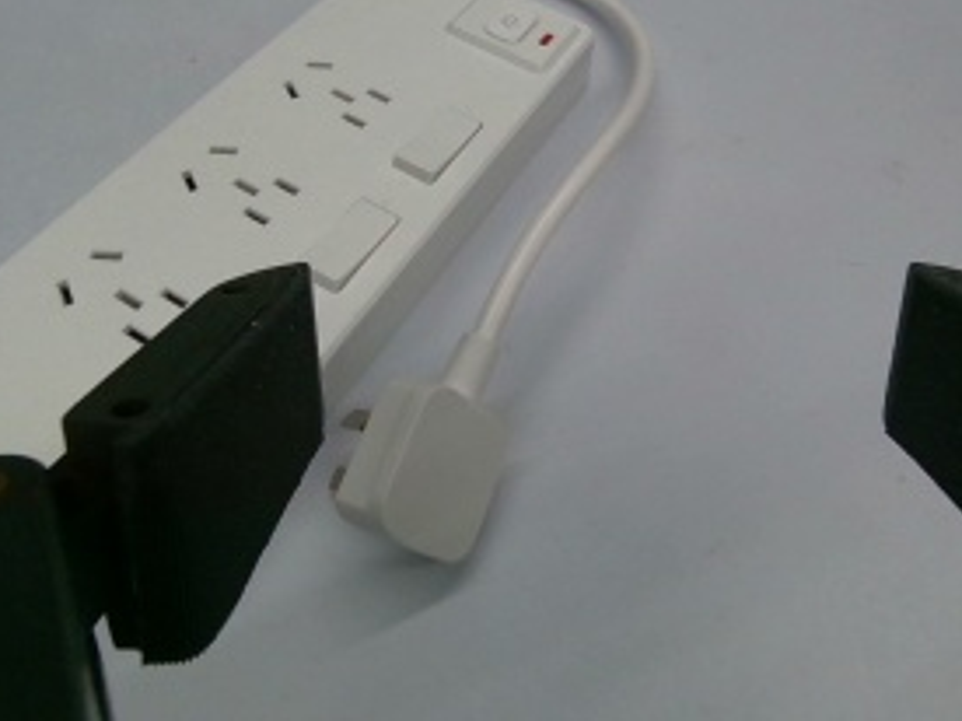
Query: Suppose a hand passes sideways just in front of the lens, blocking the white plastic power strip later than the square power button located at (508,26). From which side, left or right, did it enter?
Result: Right.
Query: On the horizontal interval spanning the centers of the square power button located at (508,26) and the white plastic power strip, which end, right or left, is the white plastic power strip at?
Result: Left.
